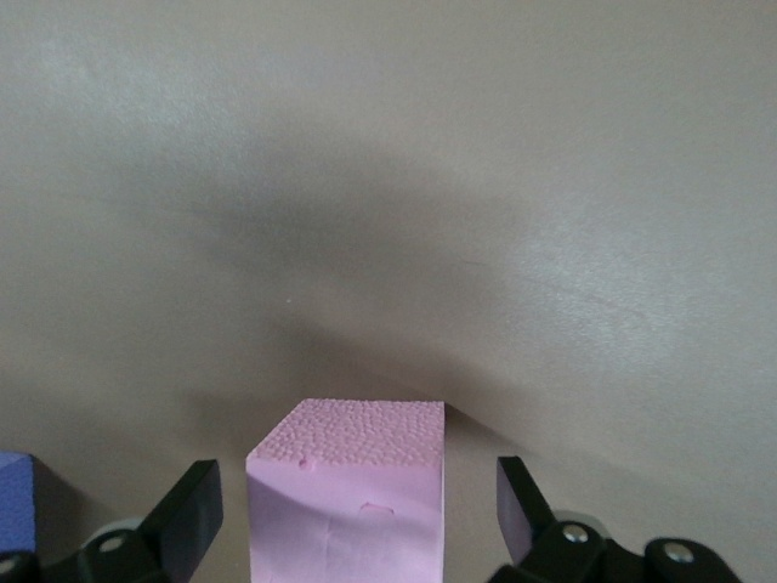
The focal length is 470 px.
If the robot visits the pink block located at (346, 476) first and then the purple block located at (20, 470), which way does it travel between them, left or right? left
For someone standing across from the camera and looking straight back at it, is the pink block located at (346, 476) to the left or right of the purple block located at (20, 470)? left
First claim: the pink block located at (346, 476) is closer to the camera than the purple block located at (20, 470). Second claim: the purple block located at (20, 470) is closer to the camera than the pink block located at (346, 476). Which should be accepted, the first claim or the second claim? the first claim
